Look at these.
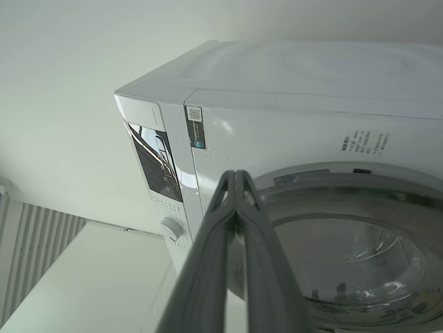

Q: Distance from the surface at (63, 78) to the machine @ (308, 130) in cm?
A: 119.9 cm
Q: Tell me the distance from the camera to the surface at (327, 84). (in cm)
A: 33.0 cm
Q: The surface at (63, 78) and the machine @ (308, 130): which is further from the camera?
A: the surface at (63, 78)
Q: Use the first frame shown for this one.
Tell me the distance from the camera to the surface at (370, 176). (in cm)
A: 25.7 cm
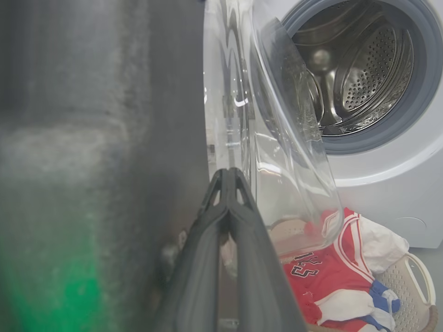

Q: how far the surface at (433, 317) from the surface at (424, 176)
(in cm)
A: 28.6 cm
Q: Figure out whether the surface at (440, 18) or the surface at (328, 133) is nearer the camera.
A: the surface at (440, 18)
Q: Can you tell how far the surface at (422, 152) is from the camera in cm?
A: 45.6 cm
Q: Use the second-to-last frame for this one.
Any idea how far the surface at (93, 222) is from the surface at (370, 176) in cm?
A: 201.8 cm
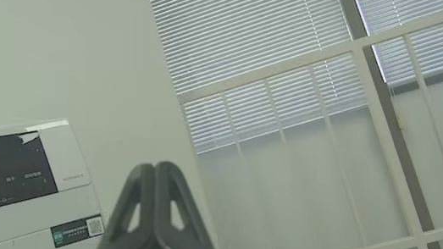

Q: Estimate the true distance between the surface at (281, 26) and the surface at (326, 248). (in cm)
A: 89.6 cm
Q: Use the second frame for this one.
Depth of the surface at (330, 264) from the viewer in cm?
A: 53.6 cm
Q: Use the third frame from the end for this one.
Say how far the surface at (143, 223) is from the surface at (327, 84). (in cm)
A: 163.3 cm
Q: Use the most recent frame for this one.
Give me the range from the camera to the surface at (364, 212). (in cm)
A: 165.1 cm
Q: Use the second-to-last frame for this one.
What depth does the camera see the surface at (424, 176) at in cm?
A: 46.7 cm
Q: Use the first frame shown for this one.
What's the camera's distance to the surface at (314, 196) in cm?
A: 28.1 cm
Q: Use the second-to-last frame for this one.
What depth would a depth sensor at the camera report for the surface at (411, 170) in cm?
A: 46.7 cm
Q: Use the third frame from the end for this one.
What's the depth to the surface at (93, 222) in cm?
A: 183.2 cm
